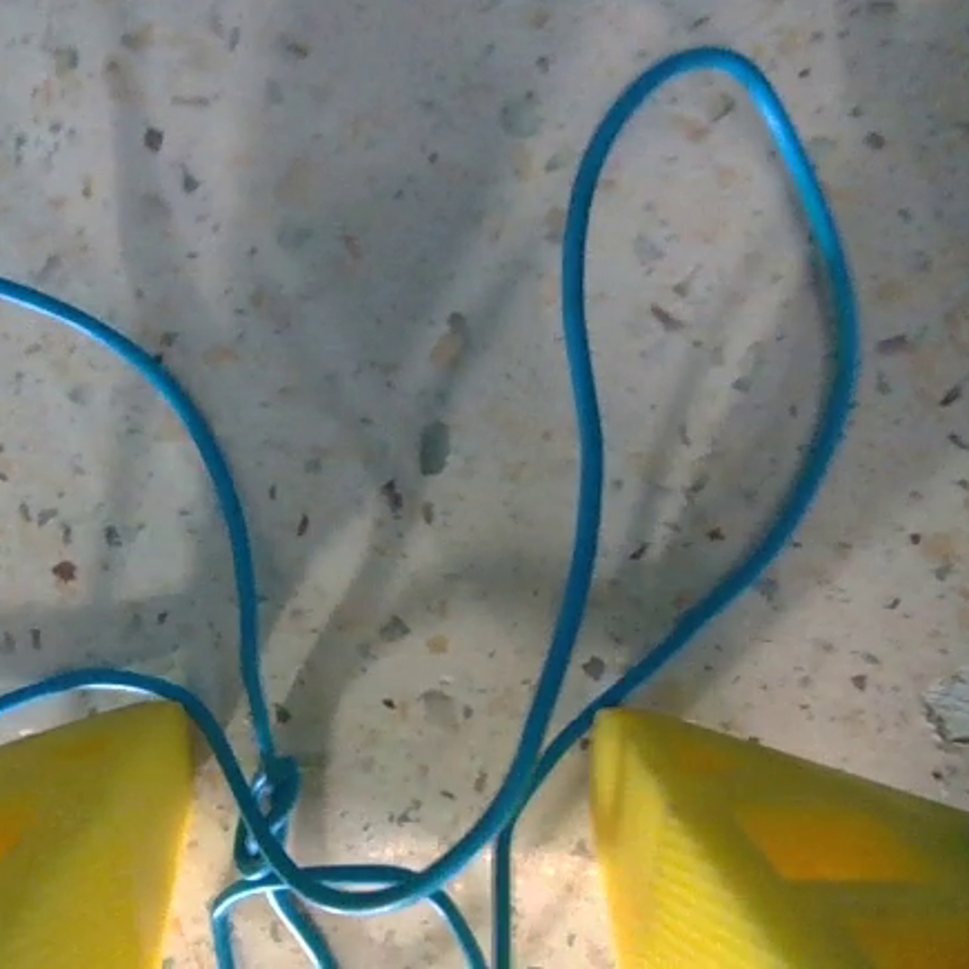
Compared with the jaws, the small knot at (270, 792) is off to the left.
